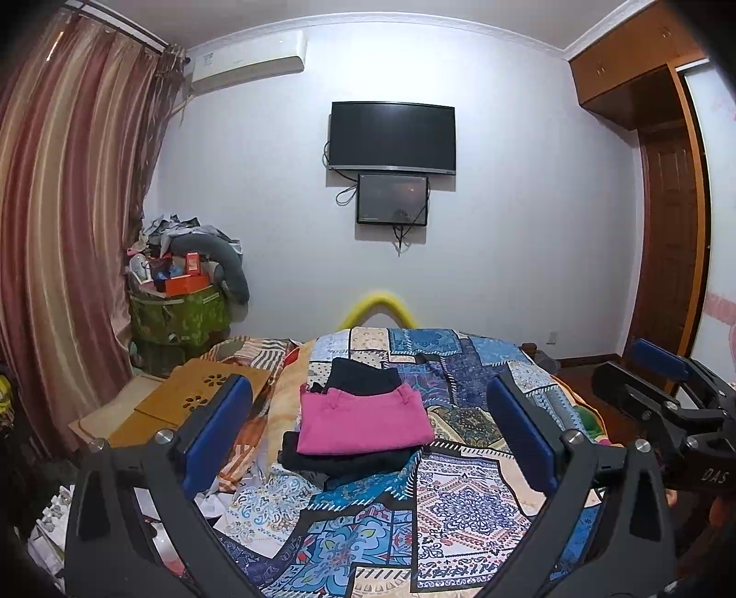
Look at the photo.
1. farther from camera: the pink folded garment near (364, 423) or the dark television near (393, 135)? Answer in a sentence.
Of the pink folded garment near (364, 423) and the dark television near (393, 135), the one farther from the camera is the dark television.
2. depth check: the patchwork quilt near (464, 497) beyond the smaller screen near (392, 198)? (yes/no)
No
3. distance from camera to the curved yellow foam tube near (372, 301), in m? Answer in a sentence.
The curved yellow foam tube near (372, 301) is at a depth of 1.693m.
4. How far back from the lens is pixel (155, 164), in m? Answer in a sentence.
In camera coordinates, pixel (155, 164) has a depth of 1.482m.
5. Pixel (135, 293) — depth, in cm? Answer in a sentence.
The camera sees pixel (135, 293) at a depth of 128.0cm.
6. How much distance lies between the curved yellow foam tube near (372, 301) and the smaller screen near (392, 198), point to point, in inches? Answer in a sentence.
distance from the curved yellow foam tube near (372, 301) to the smaller screen near (392, 198) is roughly 24.2in
